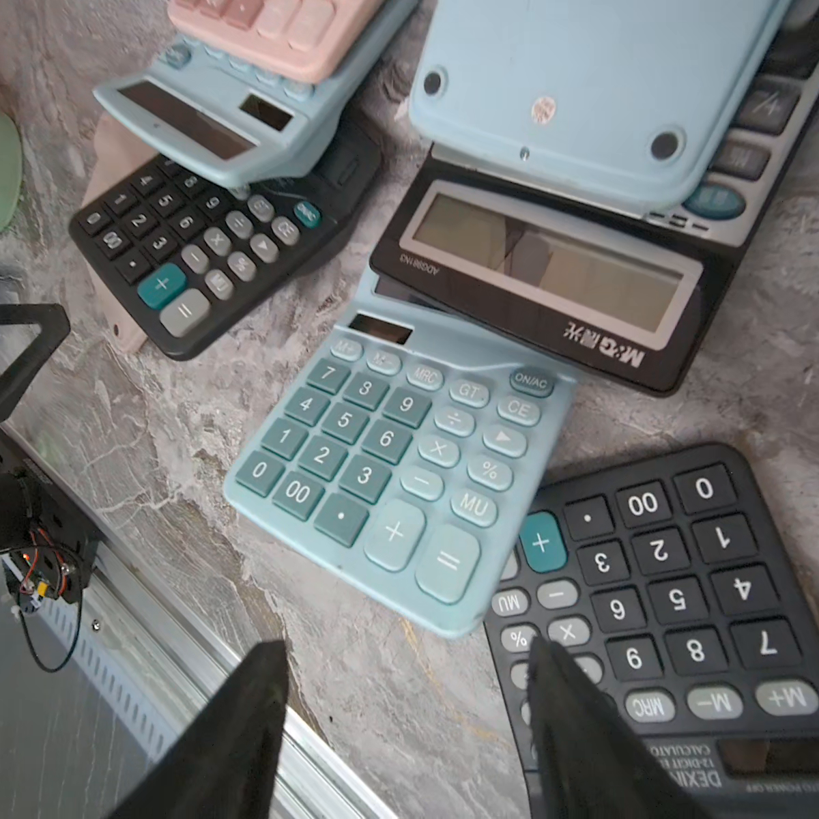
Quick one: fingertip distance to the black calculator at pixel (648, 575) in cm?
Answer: 13.0
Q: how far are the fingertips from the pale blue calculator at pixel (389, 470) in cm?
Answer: 8.7
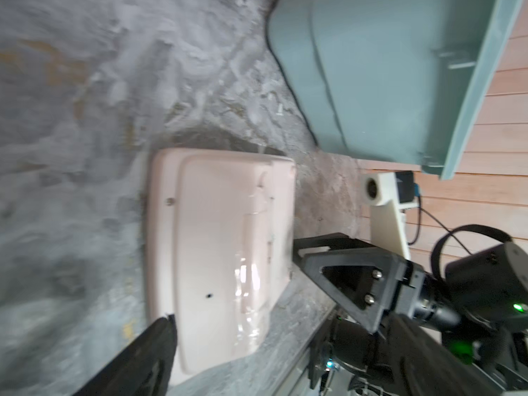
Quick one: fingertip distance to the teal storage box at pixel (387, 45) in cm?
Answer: 15.5
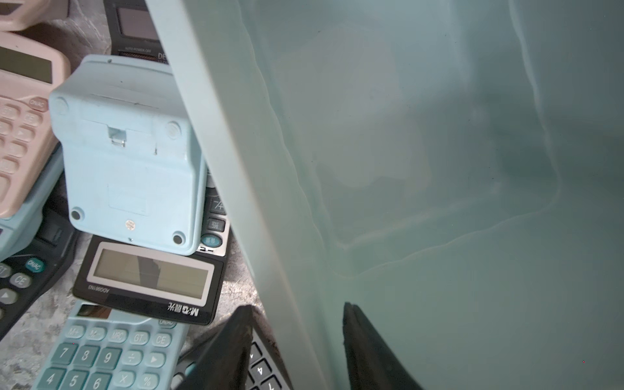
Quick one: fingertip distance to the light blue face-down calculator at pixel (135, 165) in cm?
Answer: 16.7
